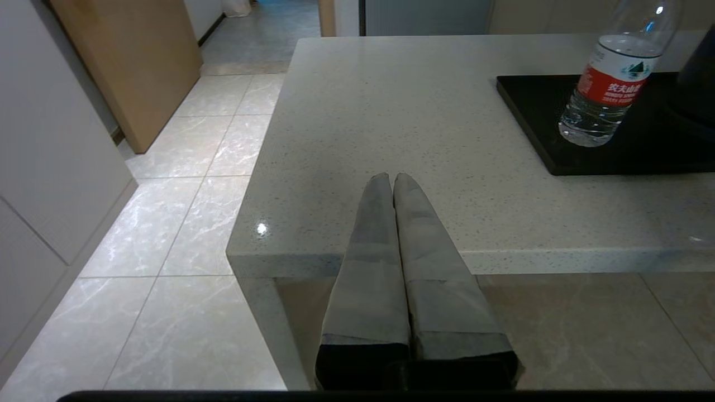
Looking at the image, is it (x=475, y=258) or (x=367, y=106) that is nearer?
(x=475, y=258)

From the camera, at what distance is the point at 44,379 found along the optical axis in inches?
44.69

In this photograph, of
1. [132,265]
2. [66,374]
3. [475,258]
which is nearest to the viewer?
[475,258]

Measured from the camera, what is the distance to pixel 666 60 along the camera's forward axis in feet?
2.234

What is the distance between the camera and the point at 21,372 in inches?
45.56

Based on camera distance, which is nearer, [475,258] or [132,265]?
[475,258]

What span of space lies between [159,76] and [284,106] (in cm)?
208.8

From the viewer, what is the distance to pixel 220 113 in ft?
7.854

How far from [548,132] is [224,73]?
2.912 metres

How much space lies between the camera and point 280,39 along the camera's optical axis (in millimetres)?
3469

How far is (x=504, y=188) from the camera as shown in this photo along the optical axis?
43.7 cm

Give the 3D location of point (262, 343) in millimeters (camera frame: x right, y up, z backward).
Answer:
(-322, -454, -1196)

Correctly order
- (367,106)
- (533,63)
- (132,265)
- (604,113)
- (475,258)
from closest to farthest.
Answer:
(475,258) < (604,113) < (367,106) < (533,63) < (132,265)

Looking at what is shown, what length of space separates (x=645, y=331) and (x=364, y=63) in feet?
4.131

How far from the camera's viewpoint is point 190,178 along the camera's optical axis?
6.099 feet

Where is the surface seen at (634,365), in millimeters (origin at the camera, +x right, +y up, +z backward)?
(853, -499, -1123)

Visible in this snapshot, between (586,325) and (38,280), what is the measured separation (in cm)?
189.3

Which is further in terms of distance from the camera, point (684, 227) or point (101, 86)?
point (101, 86)

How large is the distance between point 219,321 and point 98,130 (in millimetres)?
1015

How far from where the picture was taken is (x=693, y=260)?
0.375 metres

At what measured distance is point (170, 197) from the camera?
5.763 ft

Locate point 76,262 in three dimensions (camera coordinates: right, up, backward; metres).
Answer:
(-1.116, -0.226, -1.418)

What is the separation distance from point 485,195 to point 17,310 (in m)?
1.520
